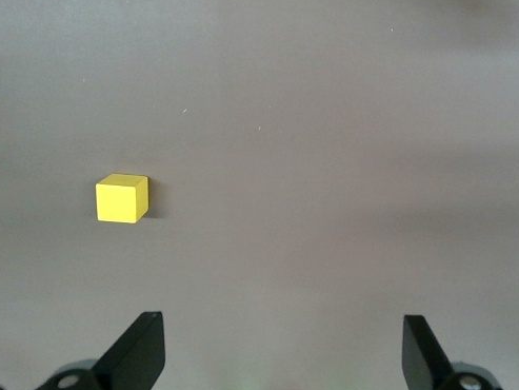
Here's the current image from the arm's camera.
Q1. Is the yellow block's width under 9 cm? Return a boolean.
A1. true

Q2. From this vantage point, how far off is the yellow block? Reply in plain English.
A2. Along the camera's viewing axis, the yellow block is 50.7 cm out.

